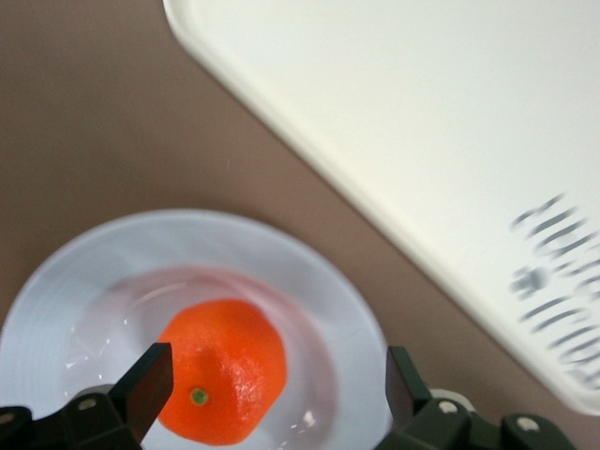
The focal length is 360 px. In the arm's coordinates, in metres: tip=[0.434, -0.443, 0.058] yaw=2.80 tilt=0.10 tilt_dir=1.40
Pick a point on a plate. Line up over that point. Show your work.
Plate: at (103, 297)
Going straight down, the gripper lands at: (283, 321)
Gap right in the image ≈ -0.099 m
Gap up in the image ≈ 0.019 m
Image right, in the arm's axes = (cos(yaw), sin(yaw)) = (cos(2.80), sin(2.80)) = (-0.942, 0.335)
Image up, in the arm's axes = (-sin(yaw), cos(yaw)) = (-0.335, -0.942)
Move = gap right · image right + gap up · image up = -0.099 · (-0.942, 0.335) + 0.019 · (-0.335, -0.942) = (0.087, -0.051) m
Goal = tip + move = (0.434, -0.443) + (0.087, -0.051) = (0.521, -0.494) m
Distance to move = √(0.087² + (-0.051)²) = 0.101 m
Lined up already (within 0.02 m)? 0.101 ≥ 0.02, so no
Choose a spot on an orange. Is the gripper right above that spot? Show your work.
Orange: at (230, 372)
Going straight down, the gripper lands at: (283, 321)
Gap right in the image ≈ -0.023 m
Gap up in the image ≈ -0.006 m
Image right, in the arm's axes = (cos(yaw), sin(yaw)) = (cos(2.80), sin(2.80)) = (-0.942, 0.335)
Image up, in the arm's axes = (-sin(yaw), cos(yaw)) = (-0.335, -0.942)
Move = gap right · image right + gap up · image up = -0.023 · (-0.942, 0.335) + (-0.006) · (-0.335, -0.942) = (0.024, -0.002) m
Goal = tip + move = (0.434, -0.443) + (0.024, -0.002) = (0.458, -0.445) m
Distance to move = √(0.024² + (-0.002)²) = 0.024 m
Lined up (within 0.02 m)? 0.024 ≥ 0.02, so no
